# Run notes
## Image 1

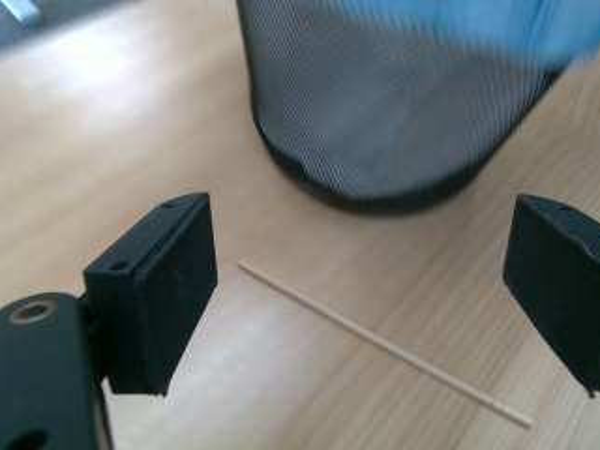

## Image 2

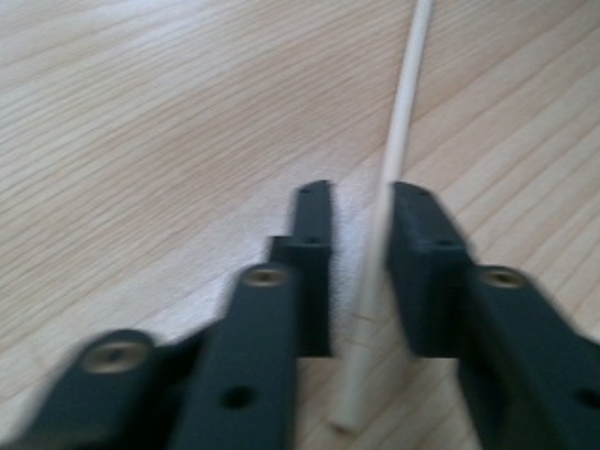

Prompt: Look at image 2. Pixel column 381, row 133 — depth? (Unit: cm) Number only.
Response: 12.8

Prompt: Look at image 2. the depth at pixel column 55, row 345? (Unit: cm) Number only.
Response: 11.0

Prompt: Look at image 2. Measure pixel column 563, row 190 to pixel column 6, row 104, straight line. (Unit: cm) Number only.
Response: 17.8

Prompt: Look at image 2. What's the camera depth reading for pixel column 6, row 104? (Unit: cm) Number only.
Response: 13.7

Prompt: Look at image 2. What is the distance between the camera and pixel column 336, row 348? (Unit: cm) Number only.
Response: 10.6

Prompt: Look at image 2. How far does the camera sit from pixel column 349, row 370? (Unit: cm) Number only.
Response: 10.4

